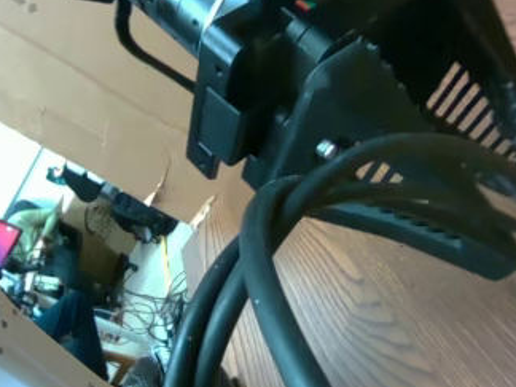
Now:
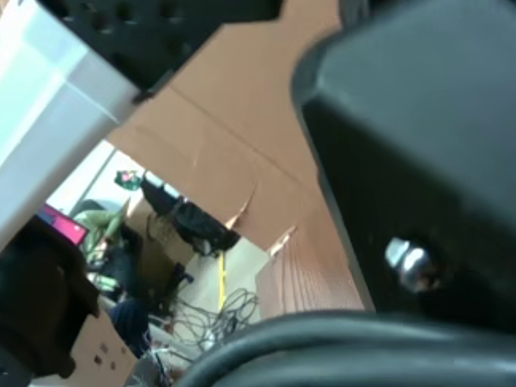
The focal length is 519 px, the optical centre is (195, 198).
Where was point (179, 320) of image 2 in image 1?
[126, 310]
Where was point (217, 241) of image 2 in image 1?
[157, 226]
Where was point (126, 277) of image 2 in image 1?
[68, 274]
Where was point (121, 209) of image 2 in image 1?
[57, 206]
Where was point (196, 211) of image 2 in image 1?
[132, 199]
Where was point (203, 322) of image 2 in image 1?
[150, 308]
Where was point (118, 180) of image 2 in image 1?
[50, 177]
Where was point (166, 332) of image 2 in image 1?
[115, 323]
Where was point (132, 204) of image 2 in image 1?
[67, 200]
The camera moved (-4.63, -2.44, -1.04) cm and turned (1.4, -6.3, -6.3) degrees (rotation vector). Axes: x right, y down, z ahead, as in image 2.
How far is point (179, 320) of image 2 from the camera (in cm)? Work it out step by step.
In image 1: (126, 310)
Lens distortion: small
With the camera's turn undone = (126, 310) rotated by (-1.4, 6.3, 6.3) degrees = (171, 317)
Shift in x = 171 - 179 = -8 px, too small to triangulate
Estimated depth ≈ 353.4 cm
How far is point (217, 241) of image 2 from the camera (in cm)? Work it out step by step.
In image 1: (157, 226)
Lens distortion: small
With the camera's turn undone = (157, 226) rotated by (-1.4, 6.3, 6.3) degrees = (210, 237)
Shift in x = 210 - 217 = -7 px, too small to triangulate
Estimated depth ≈ 360.5 cm
